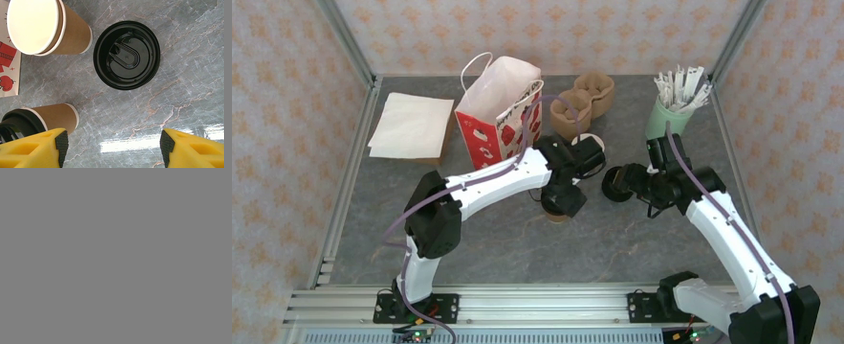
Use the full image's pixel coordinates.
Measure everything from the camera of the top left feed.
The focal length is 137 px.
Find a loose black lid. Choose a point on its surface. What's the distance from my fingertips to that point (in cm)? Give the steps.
Where the fingertips would meet: pixel (114, 134), depth ≈ 9.3 cm
Loose black lid: pixel (126, 54), depth ≈ 19.3 cm
Ahead = object depth - fingertip depth = 19.3 - 9.3 = 10.0 cm
Right of the fingertips ≈ 1.8 cm
Down from the fingertips ≈ -7.6 cm
Total distance = sqrt(ahead^2 + right^2 + down^2) = sqrt(10.0^2 + 1.8^2 + (-7.6)^2) = 12.7 cm
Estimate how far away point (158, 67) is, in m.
0.172
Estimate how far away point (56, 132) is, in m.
0.081
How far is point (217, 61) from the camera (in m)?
0.188
